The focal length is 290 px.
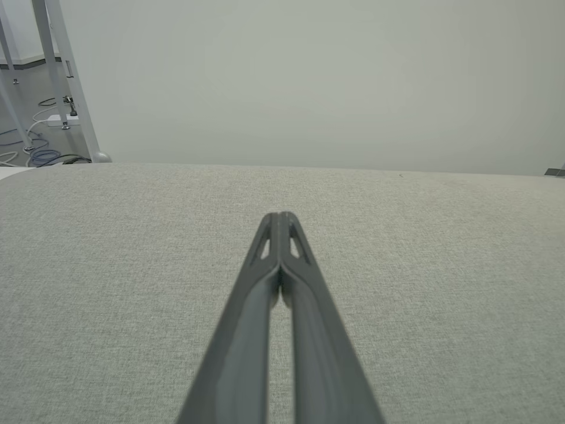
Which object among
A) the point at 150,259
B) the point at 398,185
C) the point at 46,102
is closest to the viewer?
the point at 150,259

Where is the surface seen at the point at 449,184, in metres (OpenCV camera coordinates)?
(0.265, -0.044, 0.464)

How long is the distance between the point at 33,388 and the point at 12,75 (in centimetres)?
290.0

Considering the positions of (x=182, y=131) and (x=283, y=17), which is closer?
(x=283, y=17)

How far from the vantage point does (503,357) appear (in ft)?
0.752

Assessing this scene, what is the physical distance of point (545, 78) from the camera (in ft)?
1.962

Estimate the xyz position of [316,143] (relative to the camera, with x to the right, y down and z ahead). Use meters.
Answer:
(0.082, -0.165, 0.686)

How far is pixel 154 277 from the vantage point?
25.8 cm

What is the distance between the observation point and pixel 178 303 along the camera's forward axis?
24.0 cm

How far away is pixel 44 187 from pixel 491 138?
34.86 inches

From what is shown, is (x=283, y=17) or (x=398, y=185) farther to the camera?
(x=283, y=17)

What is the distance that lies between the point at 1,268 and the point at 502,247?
1.710ft

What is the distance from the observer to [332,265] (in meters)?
0.286

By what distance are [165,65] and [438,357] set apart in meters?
0.653

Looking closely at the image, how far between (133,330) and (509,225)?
44.0 cm

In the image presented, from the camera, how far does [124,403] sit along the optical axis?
183mm

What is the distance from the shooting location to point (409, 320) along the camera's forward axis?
0.247 meters

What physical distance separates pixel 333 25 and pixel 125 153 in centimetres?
56.0

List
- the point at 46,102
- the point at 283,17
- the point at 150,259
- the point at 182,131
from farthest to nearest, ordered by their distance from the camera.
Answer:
the point at 46,102 > the point at 182,131 > the point at 283,17 > the point at 150,259

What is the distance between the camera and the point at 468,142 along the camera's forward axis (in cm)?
68.9

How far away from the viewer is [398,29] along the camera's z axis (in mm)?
540

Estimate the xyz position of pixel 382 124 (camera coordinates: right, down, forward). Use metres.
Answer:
(0.228, -0.201, 0.660)
